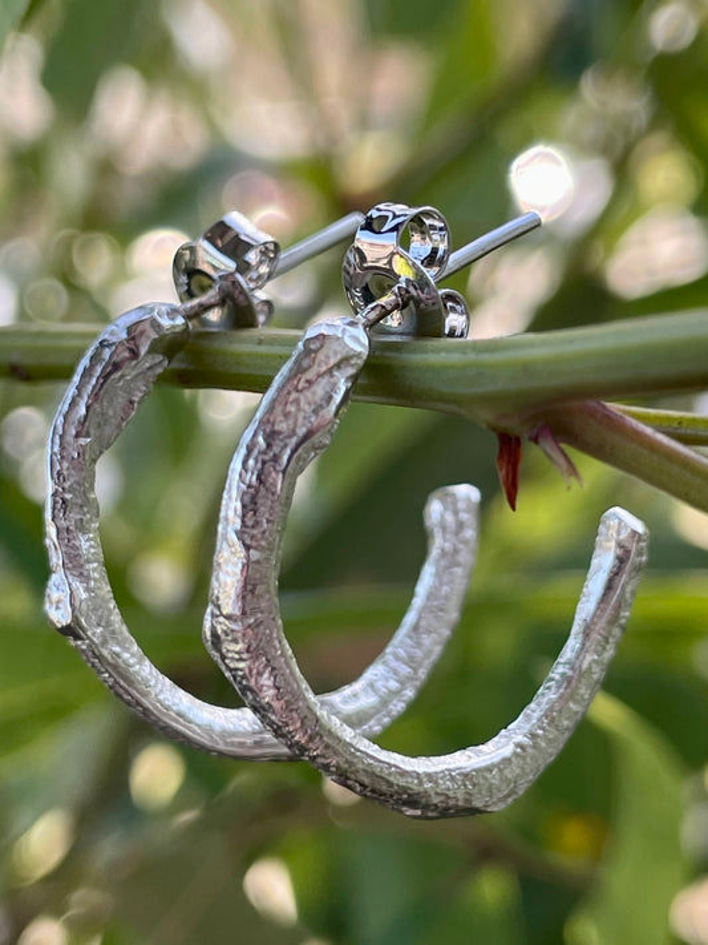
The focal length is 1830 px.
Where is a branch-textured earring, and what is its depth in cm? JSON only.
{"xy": [258, 556], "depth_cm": 6.9}
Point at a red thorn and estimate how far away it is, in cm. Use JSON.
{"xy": [509, 465], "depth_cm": 7.5}
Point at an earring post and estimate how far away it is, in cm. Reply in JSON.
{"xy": [489, 243], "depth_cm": 7.9}
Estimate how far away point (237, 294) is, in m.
0.078
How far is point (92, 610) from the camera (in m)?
0.074
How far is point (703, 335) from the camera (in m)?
0.065
